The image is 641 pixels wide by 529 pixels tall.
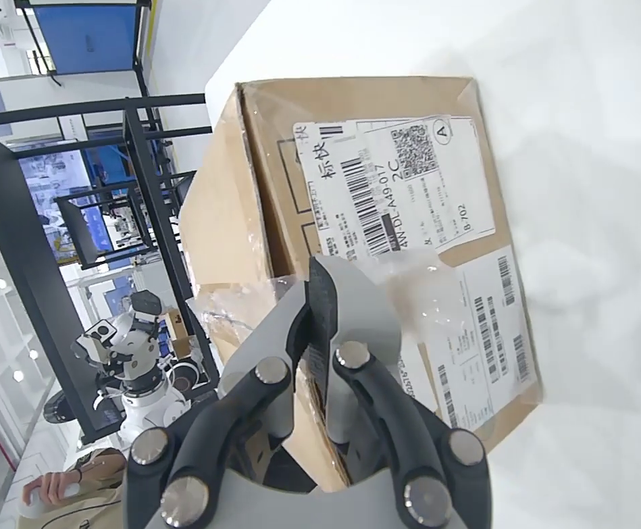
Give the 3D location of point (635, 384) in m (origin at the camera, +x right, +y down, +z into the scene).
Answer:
(0.183, 0.071, 0.179)

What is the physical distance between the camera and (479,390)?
20.2 centimetres

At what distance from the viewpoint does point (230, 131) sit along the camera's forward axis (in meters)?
0.15

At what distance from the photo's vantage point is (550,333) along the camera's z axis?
0.22 metres

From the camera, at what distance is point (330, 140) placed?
0.16 metres

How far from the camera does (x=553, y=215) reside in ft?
0.63

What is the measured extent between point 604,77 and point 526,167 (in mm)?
60

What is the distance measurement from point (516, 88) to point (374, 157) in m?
0.10

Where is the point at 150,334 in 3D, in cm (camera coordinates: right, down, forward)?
(-27.6, 11.4, 52.1)

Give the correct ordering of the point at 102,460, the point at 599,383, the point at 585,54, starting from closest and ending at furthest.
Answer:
the point at 585,54
the point at 599,383
the point at 102,460

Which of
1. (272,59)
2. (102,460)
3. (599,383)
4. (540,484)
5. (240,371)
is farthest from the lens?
(102,460)

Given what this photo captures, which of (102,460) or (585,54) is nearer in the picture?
(585,54)

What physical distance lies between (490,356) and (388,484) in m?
0.18

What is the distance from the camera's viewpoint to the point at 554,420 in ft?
0.76

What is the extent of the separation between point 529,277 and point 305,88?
0.19 metres

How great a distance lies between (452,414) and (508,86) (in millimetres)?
200

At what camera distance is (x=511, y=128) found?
197 millimetres

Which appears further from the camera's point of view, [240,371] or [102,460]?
[102,460]

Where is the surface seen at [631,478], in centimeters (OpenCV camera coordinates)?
(19.9, 13.8, 19.4)

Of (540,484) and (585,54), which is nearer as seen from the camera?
(585,54)

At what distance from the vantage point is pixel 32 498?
2.280 feet

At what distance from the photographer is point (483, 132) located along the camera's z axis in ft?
0.69

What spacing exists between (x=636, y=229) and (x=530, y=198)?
2.26 inches
